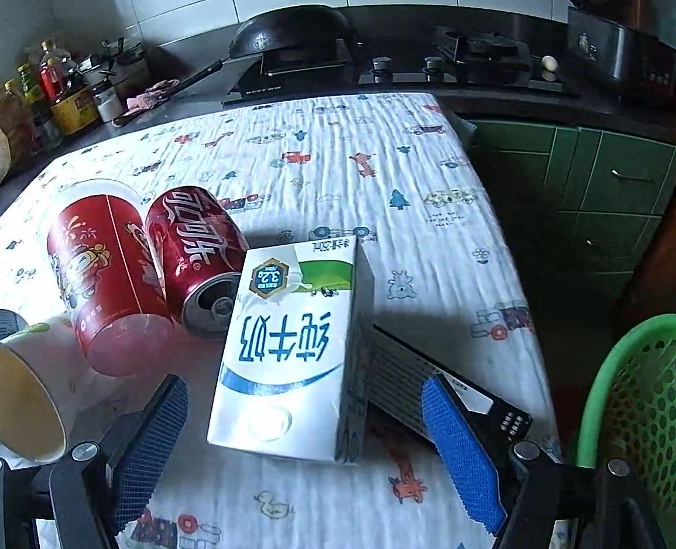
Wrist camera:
The surface at (x=535, y=287) is how far from the camera in centimeters?
around 89.0cm
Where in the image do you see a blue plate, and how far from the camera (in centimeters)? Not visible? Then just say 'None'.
None
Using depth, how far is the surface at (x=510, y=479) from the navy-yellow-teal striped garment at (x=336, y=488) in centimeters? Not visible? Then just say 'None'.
None
Let me know the depth of the red cup. Measure in centimeters. Not visible? Then just say 'None'.
around 17.0cm
Could you tell me how far apart the surface at (x=388, y=443) and the red cola can at (x=198, y=249) really are in centimeters? Not visible? Then just say 'None'.
around 15.2cm
Report the point-to-point distance between the surface at (x=34, y=301) and the surface at (x=389, y=92). Measure in centimeters.
around 60.4cm
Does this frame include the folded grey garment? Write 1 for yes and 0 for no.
0
